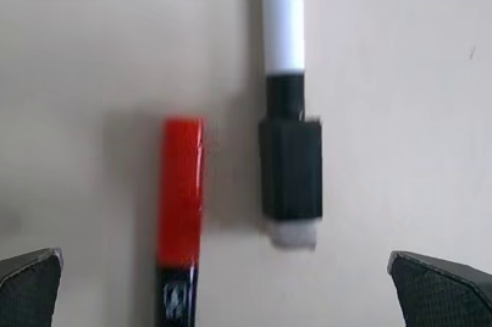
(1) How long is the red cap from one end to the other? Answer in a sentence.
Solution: The overall length of the red cap works out to 0.035 meters.
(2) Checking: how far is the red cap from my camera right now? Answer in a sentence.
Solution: The depth at the red cap is 0.108 meters.
